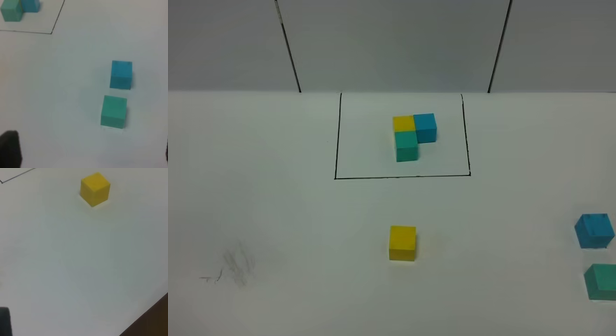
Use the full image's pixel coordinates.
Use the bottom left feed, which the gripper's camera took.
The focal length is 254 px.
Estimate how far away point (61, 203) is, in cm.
47.1
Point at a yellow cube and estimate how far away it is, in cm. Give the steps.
Position in the image: (94, 190)
Edge pixels: (80, 196), (109, 182)
Span in pixels = √((109 − 80)² + (196 − 182)²) = 32 px
Physical span ≈ 5.9 cm
Distance from the camera = focal length × physical span / span in pixels = 254 × 5.9 / 32 = 46.8 cm
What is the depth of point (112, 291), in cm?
37.5
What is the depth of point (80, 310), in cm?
35.5
